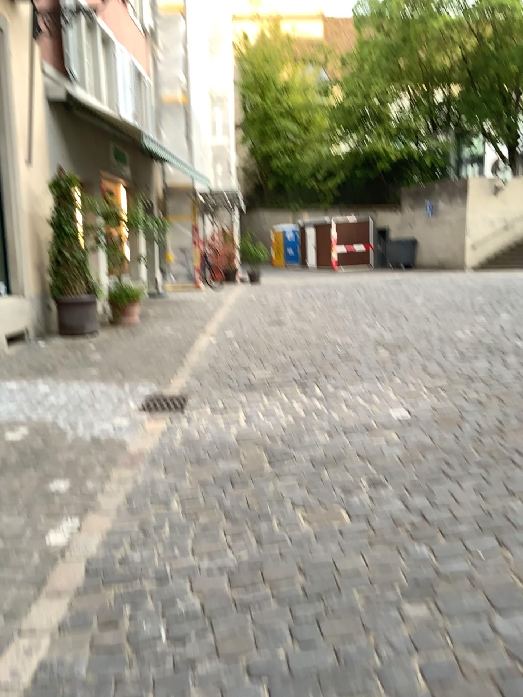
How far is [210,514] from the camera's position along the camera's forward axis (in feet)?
9.82

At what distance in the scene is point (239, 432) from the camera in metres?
4.16

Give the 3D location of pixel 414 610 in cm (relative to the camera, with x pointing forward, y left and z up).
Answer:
(217, -57, -98)

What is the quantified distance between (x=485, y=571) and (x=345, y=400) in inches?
96.0

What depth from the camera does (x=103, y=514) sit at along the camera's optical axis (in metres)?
3.06

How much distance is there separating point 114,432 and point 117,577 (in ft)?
5.82

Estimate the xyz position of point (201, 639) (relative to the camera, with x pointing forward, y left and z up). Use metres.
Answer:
(2.09, 0.22, -1.06)

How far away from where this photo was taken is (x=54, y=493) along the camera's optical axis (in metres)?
3.27

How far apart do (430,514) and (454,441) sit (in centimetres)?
98

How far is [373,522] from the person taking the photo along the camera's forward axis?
2.79 m

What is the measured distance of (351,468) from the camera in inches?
134

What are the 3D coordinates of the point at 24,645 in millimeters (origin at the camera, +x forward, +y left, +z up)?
(2121, 870, -1092)

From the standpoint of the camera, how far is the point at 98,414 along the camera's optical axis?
178 inches

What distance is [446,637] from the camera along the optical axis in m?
2.02

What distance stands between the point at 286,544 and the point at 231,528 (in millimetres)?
316

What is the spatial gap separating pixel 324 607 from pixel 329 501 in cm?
85

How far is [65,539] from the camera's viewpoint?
2803 mm
